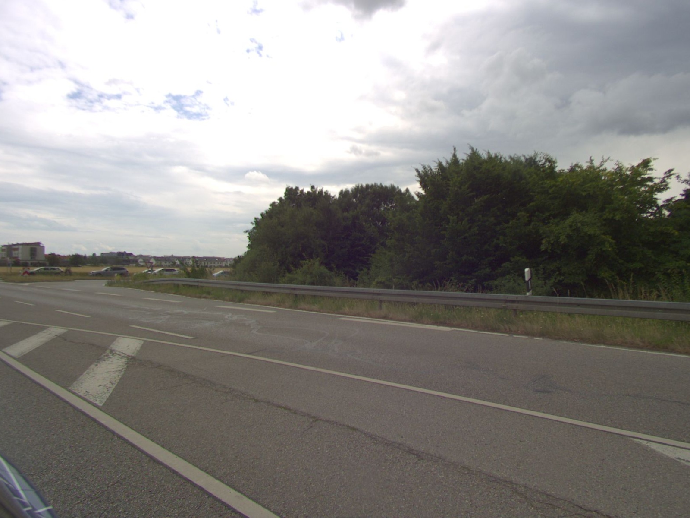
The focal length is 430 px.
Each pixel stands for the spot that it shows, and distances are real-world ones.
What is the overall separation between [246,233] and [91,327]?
2837 centimetres

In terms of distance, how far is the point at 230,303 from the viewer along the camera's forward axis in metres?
16.6

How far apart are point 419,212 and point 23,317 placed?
14.0m

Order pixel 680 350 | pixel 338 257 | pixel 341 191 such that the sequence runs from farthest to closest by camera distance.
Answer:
pixel 341 191 → pixel 338 257 → pixel 680 350

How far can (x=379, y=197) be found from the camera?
38265mm

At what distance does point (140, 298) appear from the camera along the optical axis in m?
19.7

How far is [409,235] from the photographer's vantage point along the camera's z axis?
61.2ft

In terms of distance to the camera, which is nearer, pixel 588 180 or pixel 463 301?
pixel 463 301

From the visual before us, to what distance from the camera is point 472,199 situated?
59.0 ft

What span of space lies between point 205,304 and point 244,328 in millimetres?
7122

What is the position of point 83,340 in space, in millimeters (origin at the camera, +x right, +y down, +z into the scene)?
(-5246, 1590, 8684)

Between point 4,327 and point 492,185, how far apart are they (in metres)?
16.7

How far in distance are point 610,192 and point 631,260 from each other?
9.96 feet

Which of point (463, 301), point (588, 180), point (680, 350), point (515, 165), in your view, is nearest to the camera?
point (680, 350)

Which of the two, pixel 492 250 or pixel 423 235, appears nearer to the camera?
pixel 492 250

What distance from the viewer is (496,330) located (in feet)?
29.2

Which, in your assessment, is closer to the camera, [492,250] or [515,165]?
[492,250]

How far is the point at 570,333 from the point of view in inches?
321

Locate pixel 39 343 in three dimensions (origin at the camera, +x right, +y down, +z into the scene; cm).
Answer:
(-588, 159, 837)

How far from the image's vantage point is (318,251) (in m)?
26.2

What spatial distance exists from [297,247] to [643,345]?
19939mm

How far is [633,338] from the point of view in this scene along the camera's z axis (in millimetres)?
7383

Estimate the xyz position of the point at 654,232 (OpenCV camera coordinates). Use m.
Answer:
(11.15, -0.93, 15.36)
